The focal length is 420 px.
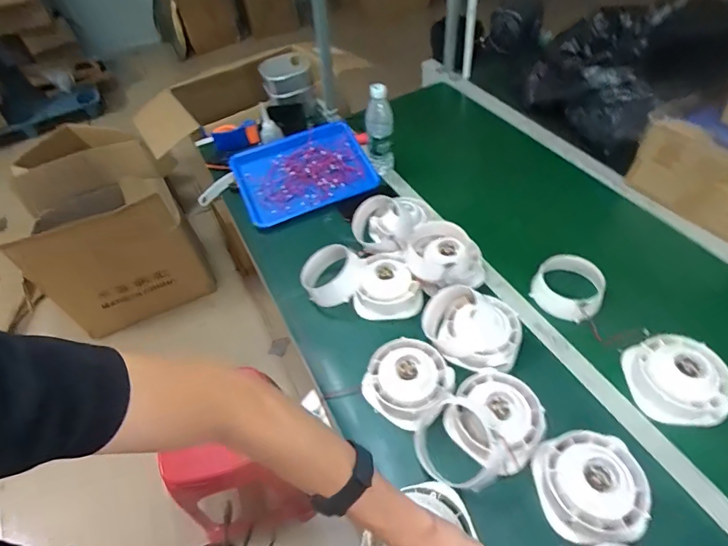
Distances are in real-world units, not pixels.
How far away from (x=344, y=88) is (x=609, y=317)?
3.367 ft

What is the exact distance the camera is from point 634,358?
720 mm

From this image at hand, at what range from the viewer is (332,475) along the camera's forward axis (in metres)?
0.385

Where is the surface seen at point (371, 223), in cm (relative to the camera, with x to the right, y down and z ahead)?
(1.6, -11.2, 96.3)

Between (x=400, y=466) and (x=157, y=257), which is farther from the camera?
(x=157, y=257)

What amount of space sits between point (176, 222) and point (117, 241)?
0.216 meters

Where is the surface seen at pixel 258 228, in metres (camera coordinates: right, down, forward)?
(-0.258, -0.110, 1.041)

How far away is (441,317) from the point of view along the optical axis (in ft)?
2.588

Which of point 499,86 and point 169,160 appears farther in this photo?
point 169,160

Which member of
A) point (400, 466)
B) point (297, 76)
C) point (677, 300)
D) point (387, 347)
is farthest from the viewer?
point (297, 76)

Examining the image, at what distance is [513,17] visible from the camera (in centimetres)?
139.0

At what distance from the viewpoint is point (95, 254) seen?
4.873ft

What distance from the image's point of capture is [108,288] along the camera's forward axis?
162.8 centimetres

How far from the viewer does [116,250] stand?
1.497 meters

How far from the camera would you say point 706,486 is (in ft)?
2.010

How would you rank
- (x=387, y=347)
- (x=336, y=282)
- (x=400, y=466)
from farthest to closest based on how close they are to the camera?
(x=336, y=282), (x=387, y=347), (x=400, y=466)

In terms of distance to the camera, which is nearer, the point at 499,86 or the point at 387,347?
the point at 387,347

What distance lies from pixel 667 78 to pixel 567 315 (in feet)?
2.260

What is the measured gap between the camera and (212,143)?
4.322ft

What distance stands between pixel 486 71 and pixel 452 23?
23.3 cm

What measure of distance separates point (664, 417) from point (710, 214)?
0.432m

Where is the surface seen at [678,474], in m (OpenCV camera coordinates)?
(0.460, 0.294, 0.620)

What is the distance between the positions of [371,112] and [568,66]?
523mm
